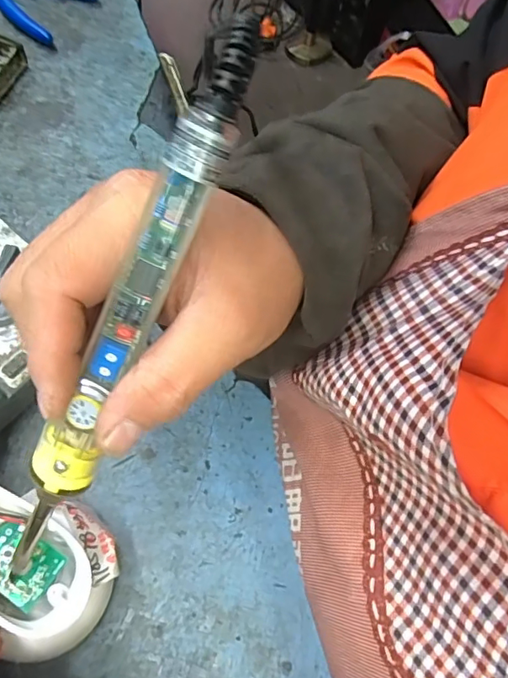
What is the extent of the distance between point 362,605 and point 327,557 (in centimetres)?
3.3

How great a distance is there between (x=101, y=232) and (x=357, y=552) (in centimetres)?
16.8

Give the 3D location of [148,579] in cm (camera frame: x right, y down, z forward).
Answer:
(-6.2, 13.8, 29.3)

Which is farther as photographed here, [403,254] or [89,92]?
[89,92]

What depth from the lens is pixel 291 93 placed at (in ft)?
5.467

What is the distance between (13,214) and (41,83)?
0.144 meters

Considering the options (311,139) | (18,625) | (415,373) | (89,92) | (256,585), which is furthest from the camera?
(89,92)

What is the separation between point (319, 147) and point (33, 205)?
24.5 cm

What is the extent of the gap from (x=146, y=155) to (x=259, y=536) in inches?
11.92

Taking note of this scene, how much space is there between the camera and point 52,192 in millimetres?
394

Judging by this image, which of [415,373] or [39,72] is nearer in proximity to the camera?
[415,373]

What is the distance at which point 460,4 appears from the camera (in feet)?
5.050

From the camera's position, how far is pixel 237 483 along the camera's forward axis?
1.049 ft

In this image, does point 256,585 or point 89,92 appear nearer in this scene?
point 256,585

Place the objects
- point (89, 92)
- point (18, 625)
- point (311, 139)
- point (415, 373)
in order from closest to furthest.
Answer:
point (415, 373)
point (18, 625)
point (311, 139)
point (89, 92)

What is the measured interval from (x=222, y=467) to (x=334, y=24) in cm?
177.3

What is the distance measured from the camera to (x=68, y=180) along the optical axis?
0.400 m

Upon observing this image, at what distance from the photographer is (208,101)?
1695 mm

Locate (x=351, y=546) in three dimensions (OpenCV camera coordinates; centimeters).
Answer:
(4.1, 9.0, 23.0)

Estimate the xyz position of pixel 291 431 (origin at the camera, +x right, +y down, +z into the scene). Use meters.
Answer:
(0.019, 0.051, 0.288)

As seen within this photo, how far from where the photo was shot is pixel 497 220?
0.703 ft

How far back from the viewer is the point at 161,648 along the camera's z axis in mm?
280

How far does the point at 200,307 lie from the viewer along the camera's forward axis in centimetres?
17.7
